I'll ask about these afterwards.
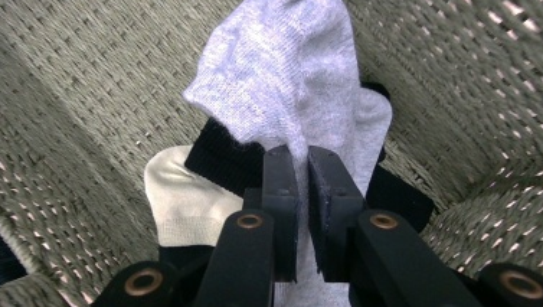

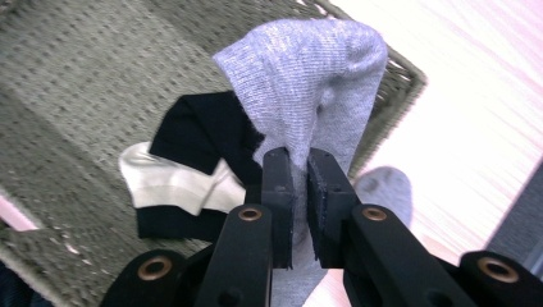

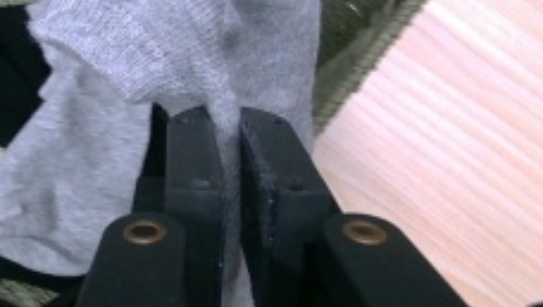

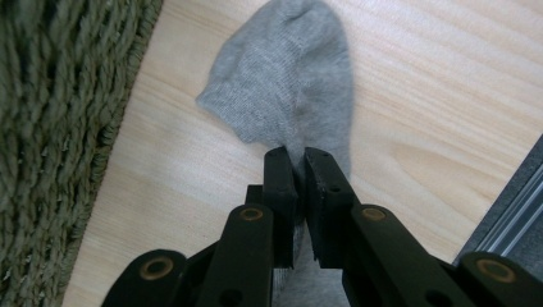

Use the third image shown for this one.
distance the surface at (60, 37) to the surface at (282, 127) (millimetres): 47
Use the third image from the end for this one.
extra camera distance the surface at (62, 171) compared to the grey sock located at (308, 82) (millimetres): 197
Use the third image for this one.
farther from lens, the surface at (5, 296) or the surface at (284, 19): surface at (5, 296)
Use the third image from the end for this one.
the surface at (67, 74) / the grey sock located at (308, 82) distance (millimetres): 317
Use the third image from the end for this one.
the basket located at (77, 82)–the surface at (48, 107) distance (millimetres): 39
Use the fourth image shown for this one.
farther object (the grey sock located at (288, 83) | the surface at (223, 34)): surface at (223, 34)
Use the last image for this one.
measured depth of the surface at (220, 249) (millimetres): 60
